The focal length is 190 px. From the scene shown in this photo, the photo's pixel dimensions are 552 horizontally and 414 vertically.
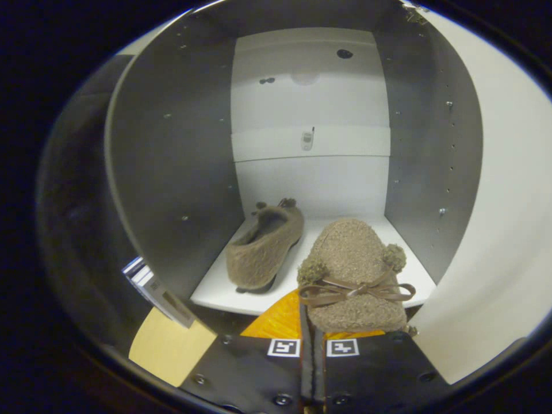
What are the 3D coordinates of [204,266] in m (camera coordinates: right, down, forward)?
(-0.119, 0.105, 0.274)

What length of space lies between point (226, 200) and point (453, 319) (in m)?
0.433

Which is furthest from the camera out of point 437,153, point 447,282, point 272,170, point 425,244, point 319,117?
point 272,170

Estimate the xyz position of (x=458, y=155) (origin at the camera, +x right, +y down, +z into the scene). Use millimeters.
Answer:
(193, -71, 125)

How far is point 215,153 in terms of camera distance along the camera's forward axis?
0.334 meters

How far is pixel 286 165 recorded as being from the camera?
0.393 metres

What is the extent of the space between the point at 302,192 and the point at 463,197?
32.0cm

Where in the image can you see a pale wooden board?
(169,348)

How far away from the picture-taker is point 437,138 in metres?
0.160

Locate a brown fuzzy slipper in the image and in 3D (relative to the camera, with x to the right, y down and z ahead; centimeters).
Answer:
(264, 250), at (-1.4, 5.4, 20.4)

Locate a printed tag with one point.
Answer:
(155, 290)

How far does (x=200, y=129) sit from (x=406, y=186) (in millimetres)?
373

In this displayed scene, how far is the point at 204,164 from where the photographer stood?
0.301 meters

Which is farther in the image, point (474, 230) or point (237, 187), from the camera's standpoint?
point (237, 187)

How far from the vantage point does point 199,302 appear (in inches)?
8.41

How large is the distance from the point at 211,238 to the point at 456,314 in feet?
1.235

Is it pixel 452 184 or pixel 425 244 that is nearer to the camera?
pixel 452 184

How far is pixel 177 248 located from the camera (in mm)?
222

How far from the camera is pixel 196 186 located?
0.916 ft

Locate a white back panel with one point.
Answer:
(310, 115)

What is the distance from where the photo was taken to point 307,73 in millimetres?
294
